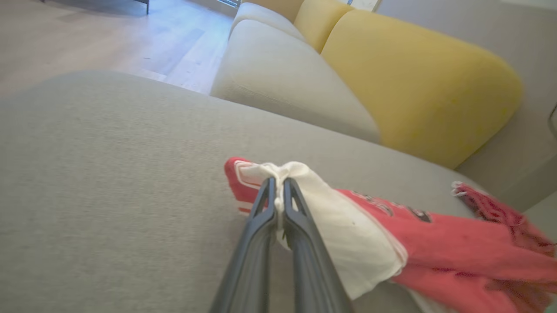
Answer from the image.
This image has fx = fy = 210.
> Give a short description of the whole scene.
A dark two-fingered gripper is holding a piece of white and red fabric over a greyish-beige padded surface. More red fabric lies to the right, and a row of seats with yellow backrests runs along behind. A light wood-look floor is visible at the upper left.
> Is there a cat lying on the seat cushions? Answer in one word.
No
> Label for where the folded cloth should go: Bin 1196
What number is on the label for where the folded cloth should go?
The number on the label is 1196.
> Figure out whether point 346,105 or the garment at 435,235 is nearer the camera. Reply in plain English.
Between the garment at 435,235 and point 346,105, the one that comes first in depth is the garment at 435,235.
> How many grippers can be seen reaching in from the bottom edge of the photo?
There is one gripper.
